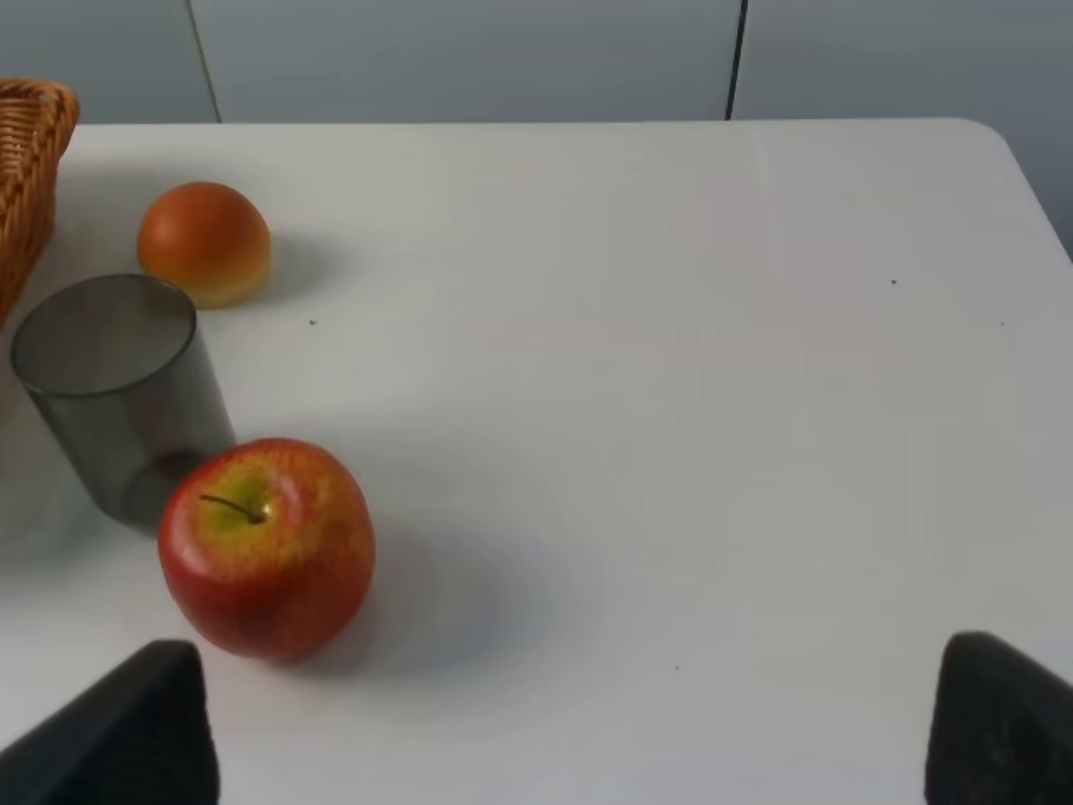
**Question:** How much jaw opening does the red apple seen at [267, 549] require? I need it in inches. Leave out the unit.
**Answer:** 2.9

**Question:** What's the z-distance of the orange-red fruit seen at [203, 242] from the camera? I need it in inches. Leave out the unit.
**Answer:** 20.3

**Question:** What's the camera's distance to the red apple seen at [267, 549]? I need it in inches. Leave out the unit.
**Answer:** 14.1

